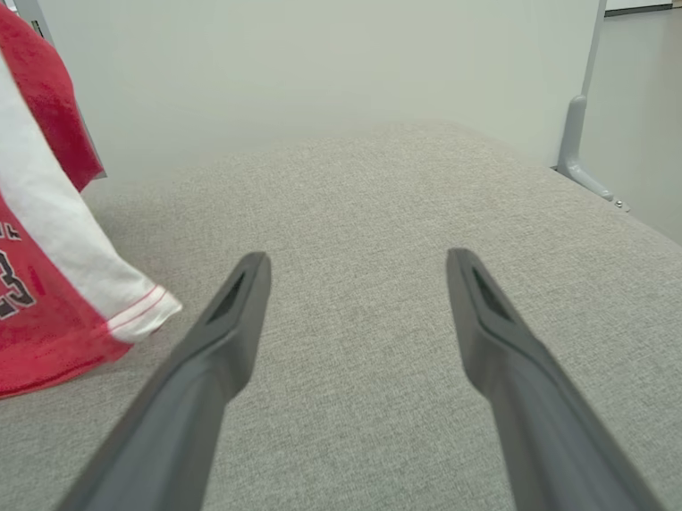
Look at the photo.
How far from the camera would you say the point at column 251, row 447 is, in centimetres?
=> 21.0
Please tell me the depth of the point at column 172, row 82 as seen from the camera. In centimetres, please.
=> 69.6
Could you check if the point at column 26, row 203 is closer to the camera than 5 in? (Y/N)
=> N
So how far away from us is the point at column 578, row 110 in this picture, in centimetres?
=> 92.4
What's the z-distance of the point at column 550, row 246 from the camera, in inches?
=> 12.3
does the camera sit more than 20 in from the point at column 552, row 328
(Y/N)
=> N
